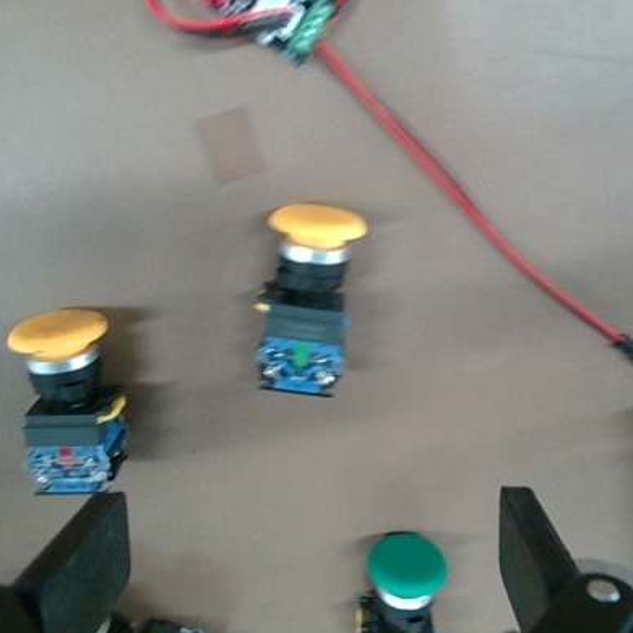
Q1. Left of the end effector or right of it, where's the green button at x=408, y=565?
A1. right

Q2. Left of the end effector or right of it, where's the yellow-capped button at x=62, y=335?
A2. left

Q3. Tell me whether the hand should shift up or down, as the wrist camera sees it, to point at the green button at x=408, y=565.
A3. down

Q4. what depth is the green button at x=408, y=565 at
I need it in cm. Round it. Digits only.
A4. 30

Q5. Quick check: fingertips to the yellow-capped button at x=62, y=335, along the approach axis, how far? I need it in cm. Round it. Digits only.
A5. 10

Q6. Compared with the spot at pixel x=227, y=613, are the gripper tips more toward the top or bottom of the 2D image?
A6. top

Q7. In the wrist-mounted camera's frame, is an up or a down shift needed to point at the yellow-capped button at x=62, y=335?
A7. up

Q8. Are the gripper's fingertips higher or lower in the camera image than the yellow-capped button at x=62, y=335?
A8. lower

